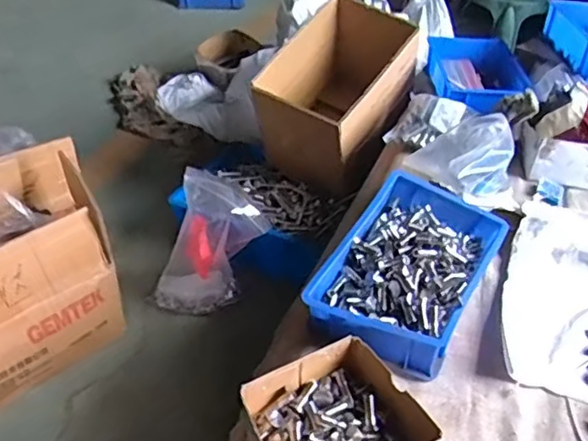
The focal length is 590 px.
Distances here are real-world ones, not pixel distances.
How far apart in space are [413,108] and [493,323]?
50.3 cm

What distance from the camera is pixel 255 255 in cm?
115.5

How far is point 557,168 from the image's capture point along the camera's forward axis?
963mm

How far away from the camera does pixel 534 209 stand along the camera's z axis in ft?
2.91

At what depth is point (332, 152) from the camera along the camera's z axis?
114.0 cm

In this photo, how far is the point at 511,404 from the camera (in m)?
0.63

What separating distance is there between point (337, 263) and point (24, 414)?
0.61 m

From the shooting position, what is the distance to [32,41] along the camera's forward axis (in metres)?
2.27

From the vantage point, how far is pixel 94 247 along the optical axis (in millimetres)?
1016

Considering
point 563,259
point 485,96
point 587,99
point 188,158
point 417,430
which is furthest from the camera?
point 188,158

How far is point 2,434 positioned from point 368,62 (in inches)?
38.69

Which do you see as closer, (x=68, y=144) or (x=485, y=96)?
(x=485, y=96)

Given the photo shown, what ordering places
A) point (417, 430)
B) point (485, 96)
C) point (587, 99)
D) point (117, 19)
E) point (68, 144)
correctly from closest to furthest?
point (417, 430) < point (587, 99) < point (485, 96) < point (68, 144) < point (117, 19)

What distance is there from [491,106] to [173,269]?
662 mm

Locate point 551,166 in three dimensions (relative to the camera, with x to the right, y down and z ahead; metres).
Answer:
(0.433, -0.093, 0.962)

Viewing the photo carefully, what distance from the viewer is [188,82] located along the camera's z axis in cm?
172.7

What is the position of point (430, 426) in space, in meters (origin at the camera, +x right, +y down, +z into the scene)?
(0.124, 0.188, 0.520)

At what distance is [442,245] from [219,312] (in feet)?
1.85

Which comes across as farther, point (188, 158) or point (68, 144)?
point (188, 158)

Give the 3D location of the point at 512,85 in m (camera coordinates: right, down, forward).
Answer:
(0.447, -0.276, 1.187)

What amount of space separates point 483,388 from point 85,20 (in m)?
2.18

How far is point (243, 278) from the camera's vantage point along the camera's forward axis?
1165 mm
